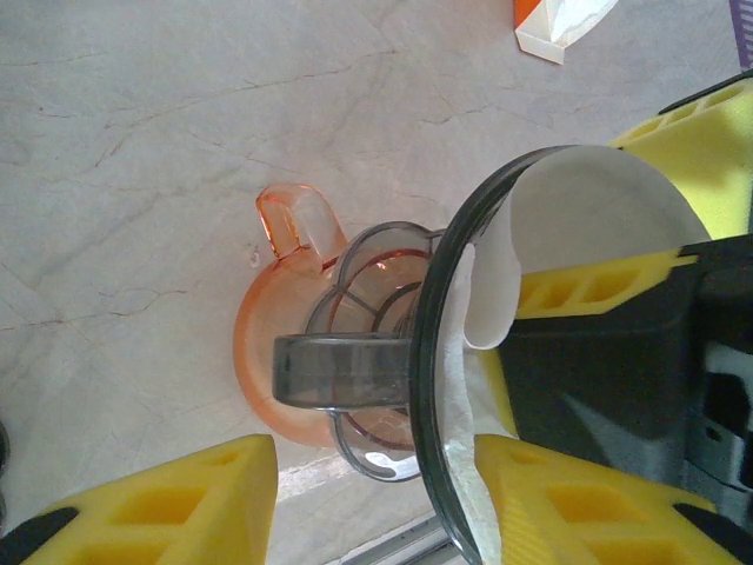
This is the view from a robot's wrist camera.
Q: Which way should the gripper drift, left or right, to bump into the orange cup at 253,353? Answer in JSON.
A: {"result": "left"}
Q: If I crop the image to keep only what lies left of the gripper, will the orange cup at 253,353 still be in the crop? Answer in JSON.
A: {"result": "yes"}
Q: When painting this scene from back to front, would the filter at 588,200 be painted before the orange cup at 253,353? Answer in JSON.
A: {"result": "no"}
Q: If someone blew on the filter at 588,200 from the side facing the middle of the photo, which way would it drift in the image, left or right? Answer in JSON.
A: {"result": "right"}
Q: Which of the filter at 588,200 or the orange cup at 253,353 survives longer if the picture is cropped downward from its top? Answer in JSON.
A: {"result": "the orange cup"}
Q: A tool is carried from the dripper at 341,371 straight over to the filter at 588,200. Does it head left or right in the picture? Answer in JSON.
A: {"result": "right"}
